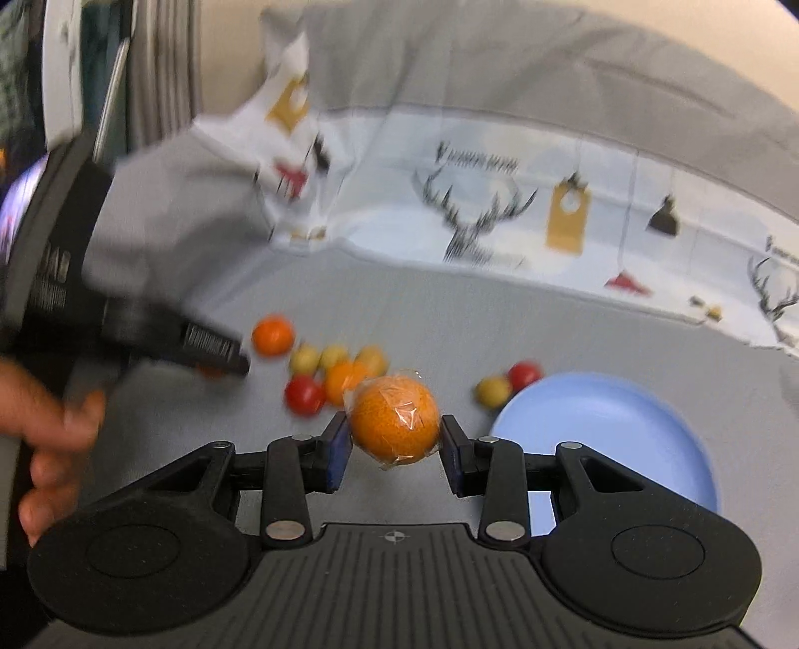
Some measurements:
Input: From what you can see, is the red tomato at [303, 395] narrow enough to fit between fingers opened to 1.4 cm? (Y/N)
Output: N
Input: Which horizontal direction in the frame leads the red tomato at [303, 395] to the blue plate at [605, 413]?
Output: right
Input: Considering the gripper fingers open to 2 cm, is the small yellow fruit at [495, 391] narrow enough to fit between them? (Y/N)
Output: N
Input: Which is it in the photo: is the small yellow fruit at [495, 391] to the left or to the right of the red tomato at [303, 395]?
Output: right
